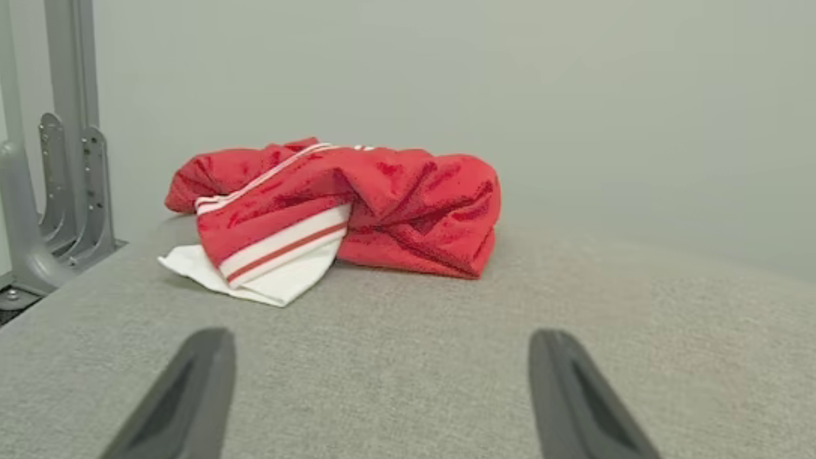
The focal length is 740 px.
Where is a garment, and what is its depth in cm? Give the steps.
Pixel: (304, 203)
Opposite edges: (200, 234), (500, 194)
Apparent size = sqrt((500 - 200)^2 + (234 - 194)^2) = 303 px
True size ≈ 17.0 cm
Distance = focal length * true size / apparent size = 740 * 17.0 / 303 = 41.5 cm
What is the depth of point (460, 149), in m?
0.779
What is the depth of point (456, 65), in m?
0.743
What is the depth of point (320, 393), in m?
0.317
